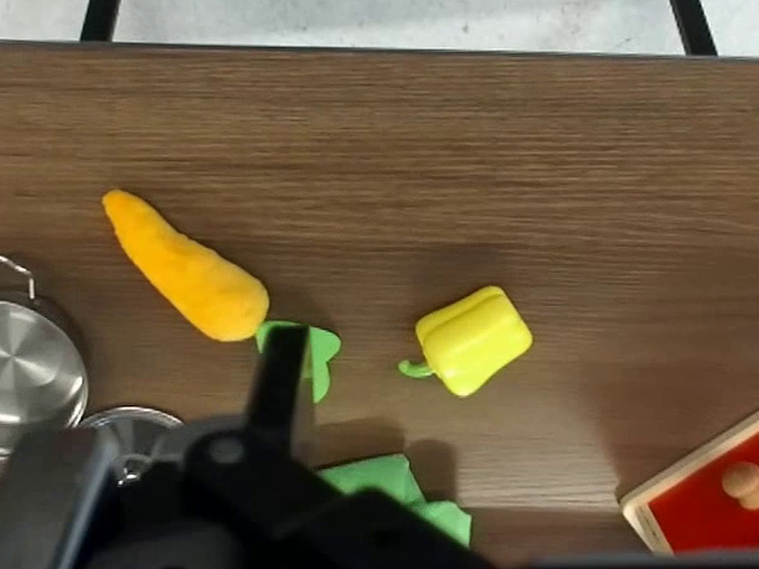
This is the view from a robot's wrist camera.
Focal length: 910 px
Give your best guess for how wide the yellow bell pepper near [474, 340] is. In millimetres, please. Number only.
48

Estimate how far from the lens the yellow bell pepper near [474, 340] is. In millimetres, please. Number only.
502

